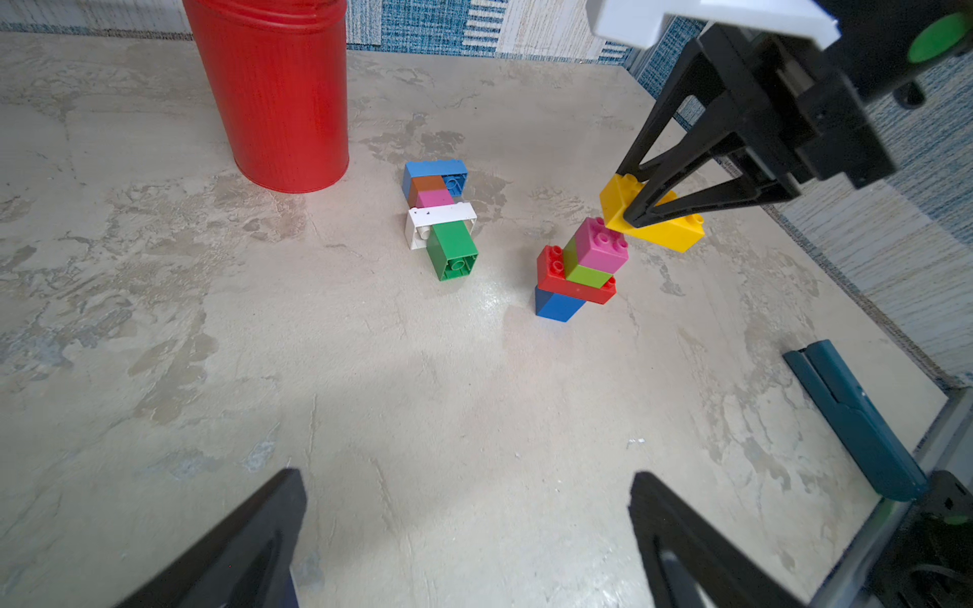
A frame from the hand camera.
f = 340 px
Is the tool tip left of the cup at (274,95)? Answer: nope
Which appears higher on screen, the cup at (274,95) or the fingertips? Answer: the cup at (274,95)
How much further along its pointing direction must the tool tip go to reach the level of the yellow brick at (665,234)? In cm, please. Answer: 16.8cm
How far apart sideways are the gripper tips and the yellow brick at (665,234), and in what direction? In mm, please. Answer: 136mm to the right
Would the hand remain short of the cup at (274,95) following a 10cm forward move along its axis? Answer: yep
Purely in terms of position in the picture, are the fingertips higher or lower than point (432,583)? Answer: higher
